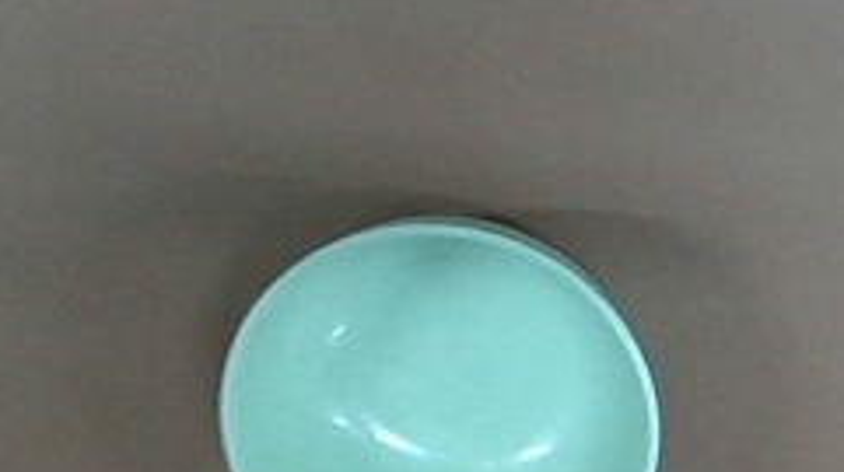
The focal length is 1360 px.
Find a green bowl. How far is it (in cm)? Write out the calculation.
Position in the image: (439, 428)
Opposite edges: (222, 419), (656, 419)
Span in pixels = 656 - 222 = 434 px
True span ≈ 13.7 cm
Distance from the camera = focal length * true span / span in pixels = 1360 * 13.7 / 434 = 42.9 cm
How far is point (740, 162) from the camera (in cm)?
43.3
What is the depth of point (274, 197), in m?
0.447
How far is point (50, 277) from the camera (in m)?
0.461
